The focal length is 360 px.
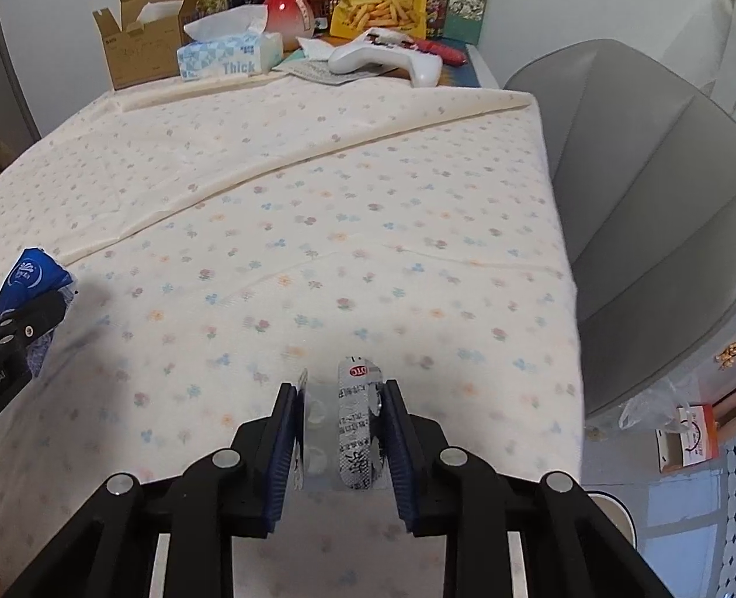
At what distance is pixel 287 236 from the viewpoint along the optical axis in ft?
0.759

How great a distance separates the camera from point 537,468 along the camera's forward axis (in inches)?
5.98

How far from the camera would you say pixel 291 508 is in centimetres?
13.6

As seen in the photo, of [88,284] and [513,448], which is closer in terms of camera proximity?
[513,448]

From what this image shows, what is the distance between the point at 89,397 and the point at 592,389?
536mm

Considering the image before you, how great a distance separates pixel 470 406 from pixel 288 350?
0.322 feet

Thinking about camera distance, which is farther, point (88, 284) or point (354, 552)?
point (88, 284)

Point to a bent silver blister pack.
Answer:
(356, 423)

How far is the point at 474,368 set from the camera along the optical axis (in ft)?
0.603

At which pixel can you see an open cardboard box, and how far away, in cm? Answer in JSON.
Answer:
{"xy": [142, 38], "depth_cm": 37.5}

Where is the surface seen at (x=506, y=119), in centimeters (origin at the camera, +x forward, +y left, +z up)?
(37.9, -17.5, 21.8)

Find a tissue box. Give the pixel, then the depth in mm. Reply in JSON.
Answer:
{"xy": [228, 52], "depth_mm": 377}

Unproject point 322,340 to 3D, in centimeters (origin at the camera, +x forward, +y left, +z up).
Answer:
(18.8, 2.4, -2.2)

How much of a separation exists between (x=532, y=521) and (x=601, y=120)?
562mm

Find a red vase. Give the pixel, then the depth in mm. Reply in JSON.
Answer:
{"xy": [287, 9], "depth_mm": 439}

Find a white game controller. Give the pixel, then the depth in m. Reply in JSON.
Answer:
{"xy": [386, 59], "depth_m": 0.400}

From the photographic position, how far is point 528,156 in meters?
0.330

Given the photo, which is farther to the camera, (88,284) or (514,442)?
(88,284)

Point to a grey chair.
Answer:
(651, 178)

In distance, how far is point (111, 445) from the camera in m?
0.139

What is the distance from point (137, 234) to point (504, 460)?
0.923ft

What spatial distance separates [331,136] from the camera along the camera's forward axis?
11.24 inches

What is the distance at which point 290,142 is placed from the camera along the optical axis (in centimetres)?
28.4
